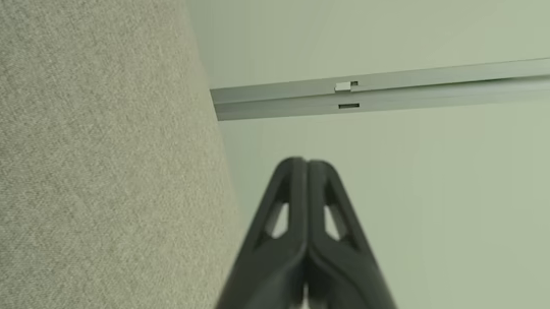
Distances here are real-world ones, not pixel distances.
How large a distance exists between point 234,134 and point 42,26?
59.6 centimetres

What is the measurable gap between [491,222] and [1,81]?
83.6 cm

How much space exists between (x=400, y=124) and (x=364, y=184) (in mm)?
129

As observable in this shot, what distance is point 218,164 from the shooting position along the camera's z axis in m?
0.45

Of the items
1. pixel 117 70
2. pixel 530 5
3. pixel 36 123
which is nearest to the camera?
pixel 36 123

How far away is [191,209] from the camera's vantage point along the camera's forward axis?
0.37 meters

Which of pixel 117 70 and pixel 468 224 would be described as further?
pixel 468 224

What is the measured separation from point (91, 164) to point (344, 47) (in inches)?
20.31

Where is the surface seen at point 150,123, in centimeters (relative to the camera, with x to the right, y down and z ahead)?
(-7.8, -1.9, 31.2)

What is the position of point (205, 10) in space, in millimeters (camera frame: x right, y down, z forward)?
(-97, -197, 689)

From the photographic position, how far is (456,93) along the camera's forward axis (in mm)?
731

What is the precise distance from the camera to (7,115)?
0.19 m

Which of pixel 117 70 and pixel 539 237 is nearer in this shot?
pixel 117 70

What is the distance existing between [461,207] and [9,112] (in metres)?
0.79

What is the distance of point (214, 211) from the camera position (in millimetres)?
424

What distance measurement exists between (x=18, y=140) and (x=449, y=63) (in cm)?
62.2

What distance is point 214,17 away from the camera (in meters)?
0.69

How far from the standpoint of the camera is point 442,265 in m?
0.93

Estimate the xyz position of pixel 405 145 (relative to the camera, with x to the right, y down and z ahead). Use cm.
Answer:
(20.5, -1.2, 78.8)

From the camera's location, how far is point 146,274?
0.959 ft

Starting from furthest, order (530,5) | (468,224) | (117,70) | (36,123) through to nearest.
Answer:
(468,224) > (530,5) > (117,70) > (36,123)

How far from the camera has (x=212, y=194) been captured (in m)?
0.42

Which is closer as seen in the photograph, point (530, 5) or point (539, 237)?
point (530, 5)
